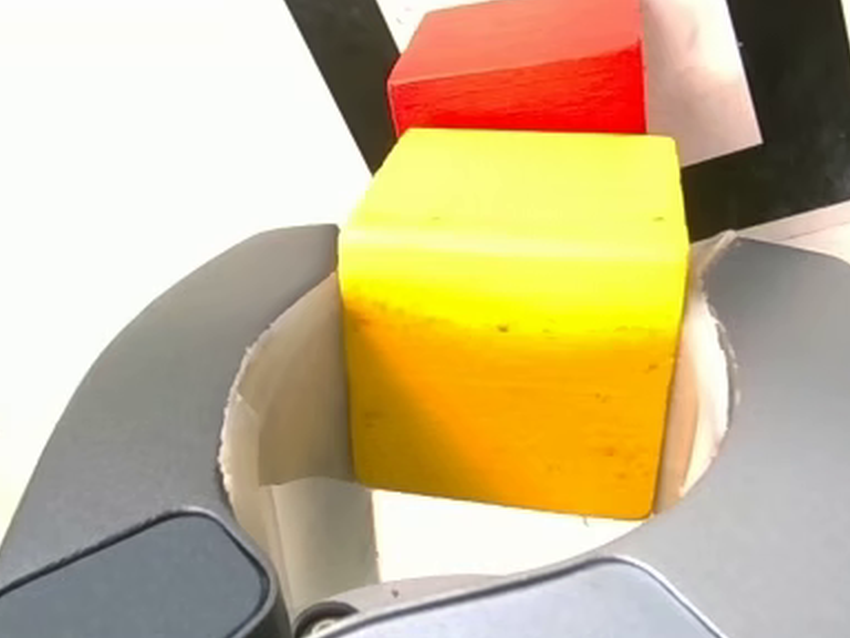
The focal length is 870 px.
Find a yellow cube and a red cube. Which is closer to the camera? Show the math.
Yellow cube: pixel (514, 260), depth ≈ 9.4 cm
Red cube: pixel (538, 60), depth ≈ 13.4 cm
Compare the depths: 9.4 < 13.4
Closer to the camera: yellow cube
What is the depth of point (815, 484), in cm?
6.6
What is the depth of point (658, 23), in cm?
16.4
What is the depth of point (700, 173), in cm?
17.9
